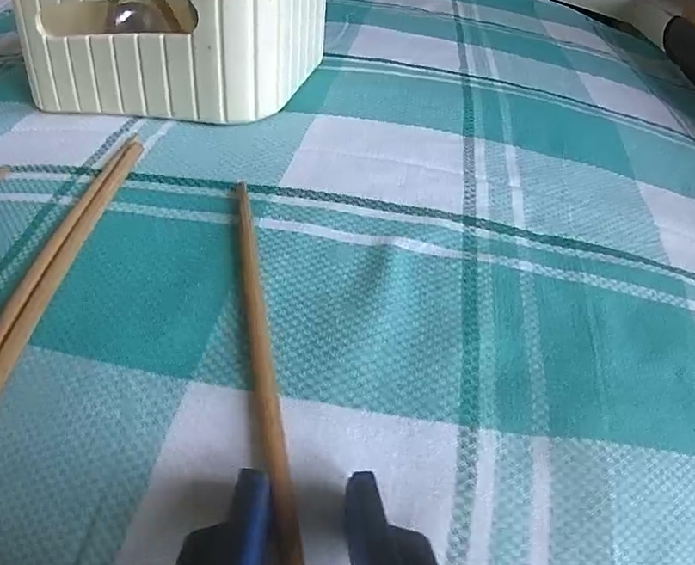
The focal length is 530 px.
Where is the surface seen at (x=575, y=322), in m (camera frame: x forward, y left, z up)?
(0.174, -0.081, -0.012)

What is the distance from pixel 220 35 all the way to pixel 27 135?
12.2cm

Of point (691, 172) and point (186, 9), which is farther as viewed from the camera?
point (691, 172)

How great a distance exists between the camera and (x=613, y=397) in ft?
0.497

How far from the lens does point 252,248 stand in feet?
0.602

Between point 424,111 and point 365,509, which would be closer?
point 365,509

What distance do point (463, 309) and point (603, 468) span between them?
69 mm

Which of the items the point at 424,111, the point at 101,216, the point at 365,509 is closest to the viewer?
the point at 365,509

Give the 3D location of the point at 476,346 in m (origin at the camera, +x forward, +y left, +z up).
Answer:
(0.162, -0.040, -0.019)

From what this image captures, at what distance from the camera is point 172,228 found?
191 mm

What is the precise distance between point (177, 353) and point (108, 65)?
17.5 cm

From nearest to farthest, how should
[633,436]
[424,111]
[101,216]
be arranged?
1. [633,436]
2. [101,216]
3. [424,111]

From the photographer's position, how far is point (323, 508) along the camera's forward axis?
0.120m

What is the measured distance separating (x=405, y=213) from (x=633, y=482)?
0.130 m

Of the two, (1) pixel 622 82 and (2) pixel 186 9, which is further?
(1) pixel 622 82

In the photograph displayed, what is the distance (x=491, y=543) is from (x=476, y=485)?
1.6 centimetres

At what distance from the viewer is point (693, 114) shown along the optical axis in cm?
37.3

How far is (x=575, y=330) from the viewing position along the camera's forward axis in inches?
6.75

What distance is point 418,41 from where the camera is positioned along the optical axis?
14.80 inches

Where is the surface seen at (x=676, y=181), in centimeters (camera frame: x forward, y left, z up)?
(26.8, -19.6, 6.5)

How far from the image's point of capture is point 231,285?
0.172 meters

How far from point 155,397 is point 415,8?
1.486 ft

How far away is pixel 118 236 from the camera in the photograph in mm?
186
